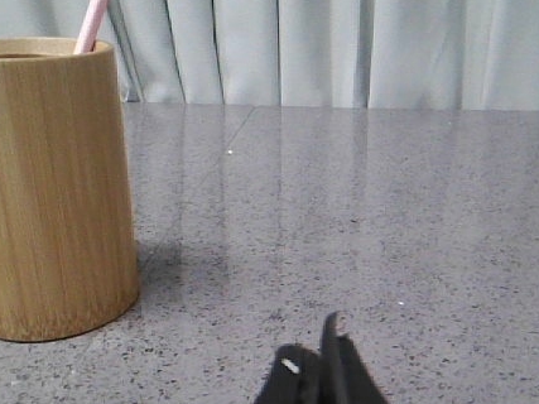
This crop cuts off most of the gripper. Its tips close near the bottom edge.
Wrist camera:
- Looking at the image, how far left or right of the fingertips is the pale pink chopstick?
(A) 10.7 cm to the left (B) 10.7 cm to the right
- (A) 10.7 cm to the left
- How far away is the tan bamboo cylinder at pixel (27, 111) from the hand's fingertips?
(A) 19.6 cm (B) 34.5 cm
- (A) 19.6 cm
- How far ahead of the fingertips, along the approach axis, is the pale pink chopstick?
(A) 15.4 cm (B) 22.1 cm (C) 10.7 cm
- (B) 22.1 cm
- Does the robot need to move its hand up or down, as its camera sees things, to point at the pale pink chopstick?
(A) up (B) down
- (A) up
